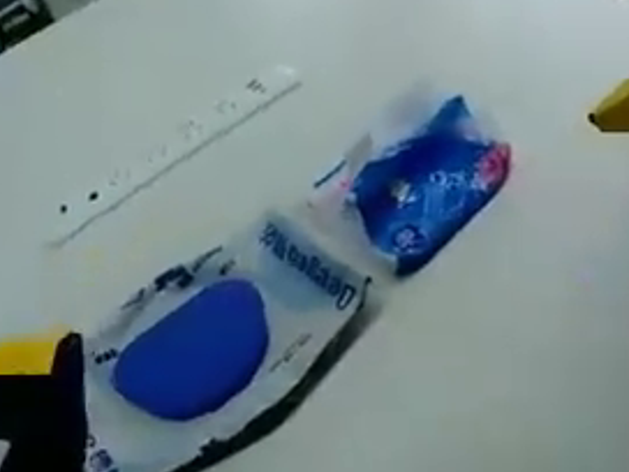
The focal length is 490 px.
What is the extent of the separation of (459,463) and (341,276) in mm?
128

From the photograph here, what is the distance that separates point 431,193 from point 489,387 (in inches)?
5.63

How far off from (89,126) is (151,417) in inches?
14.19

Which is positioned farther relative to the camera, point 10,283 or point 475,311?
point 10,283

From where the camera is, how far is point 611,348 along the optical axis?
0.800 feet

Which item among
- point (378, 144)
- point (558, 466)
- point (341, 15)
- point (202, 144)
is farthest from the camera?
point (341, 15)

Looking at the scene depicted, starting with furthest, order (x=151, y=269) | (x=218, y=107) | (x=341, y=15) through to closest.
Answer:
(x=341, y=15), (x=218, y=107), (x=151, y=269)

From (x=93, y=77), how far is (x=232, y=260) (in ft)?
1.340

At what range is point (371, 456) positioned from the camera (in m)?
0.242

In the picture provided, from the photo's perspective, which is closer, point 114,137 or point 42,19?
point 114,137

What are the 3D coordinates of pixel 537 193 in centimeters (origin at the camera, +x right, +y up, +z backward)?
(16.1, 2.6, -32.8)

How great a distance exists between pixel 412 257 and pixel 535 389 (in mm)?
113

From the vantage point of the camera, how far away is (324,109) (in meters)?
0.436

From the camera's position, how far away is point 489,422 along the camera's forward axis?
0.239 m

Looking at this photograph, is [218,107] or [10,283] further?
[218,107]

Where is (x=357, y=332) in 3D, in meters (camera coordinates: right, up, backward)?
(0.025, -0.059, -0.292)

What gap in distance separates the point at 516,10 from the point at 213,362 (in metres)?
0.496

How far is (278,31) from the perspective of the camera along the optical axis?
0.557m

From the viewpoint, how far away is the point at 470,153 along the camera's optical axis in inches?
13.66

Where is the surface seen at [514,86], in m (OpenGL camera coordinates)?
(0.184, 0.131, -0.406)

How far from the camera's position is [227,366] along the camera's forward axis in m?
0.278

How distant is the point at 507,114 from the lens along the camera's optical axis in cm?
38.4

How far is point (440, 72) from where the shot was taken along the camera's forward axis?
0.442 metres
